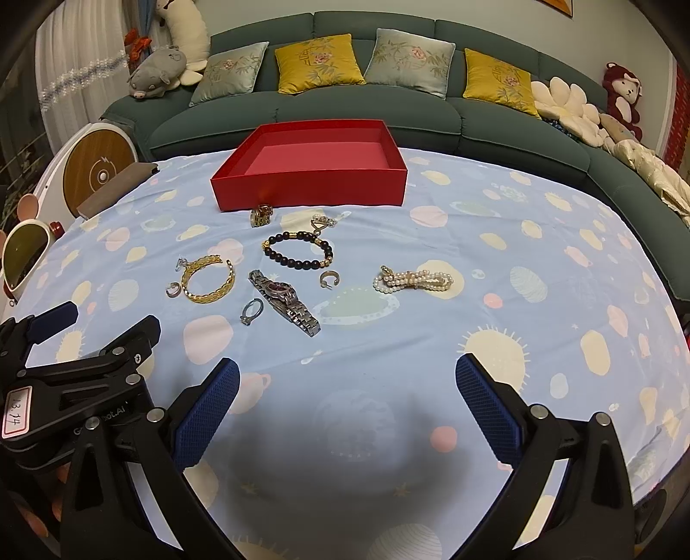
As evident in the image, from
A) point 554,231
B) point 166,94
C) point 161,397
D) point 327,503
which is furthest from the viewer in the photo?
point 166,94

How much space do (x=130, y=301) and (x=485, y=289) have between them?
1.205 ft

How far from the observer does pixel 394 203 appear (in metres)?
0.313

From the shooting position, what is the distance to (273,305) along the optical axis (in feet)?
0.718

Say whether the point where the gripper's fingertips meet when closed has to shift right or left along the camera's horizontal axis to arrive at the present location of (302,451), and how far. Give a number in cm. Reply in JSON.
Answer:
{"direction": "left", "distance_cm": 2.8}

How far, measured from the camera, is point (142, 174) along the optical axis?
43.1 centimetres

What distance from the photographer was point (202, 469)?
12.6 centimetres

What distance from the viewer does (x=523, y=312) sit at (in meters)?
0.207

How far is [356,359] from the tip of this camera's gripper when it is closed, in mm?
61

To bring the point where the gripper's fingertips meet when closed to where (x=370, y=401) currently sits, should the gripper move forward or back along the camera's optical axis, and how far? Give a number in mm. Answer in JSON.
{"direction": "forward", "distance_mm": 36}

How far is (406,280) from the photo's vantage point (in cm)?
22.7

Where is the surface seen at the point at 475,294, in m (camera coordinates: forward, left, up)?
(0.223, -0.119, -0.014)

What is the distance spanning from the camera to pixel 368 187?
29.6 cm

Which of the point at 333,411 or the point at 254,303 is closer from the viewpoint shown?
the point at 333,411

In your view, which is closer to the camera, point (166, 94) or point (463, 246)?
point (463, 246)

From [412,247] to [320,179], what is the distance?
0.129 metres

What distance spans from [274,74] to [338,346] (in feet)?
4.931

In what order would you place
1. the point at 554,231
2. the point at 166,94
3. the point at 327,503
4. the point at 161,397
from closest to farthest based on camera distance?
the point at 327,503, the point at 161,397, the point at 554,231, the point at 166,94

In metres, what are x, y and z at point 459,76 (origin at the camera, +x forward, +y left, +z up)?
(0.990, -0.596, 1.060)

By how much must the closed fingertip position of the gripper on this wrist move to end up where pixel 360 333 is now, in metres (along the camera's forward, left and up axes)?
(0.072, -0.011, -0.005)

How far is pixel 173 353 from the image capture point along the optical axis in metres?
0.185

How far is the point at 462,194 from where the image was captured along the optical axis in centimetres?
34.1

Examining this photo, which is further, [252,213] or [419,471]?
[252,213]

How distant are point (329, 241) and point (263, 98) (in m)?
1.072

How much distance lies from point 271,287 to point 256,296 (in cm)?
1.5

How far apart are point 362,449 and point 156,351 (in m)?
0.186

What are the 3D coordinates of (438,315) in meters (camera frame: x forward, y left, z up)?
(0.210, -0.077, -0.030)
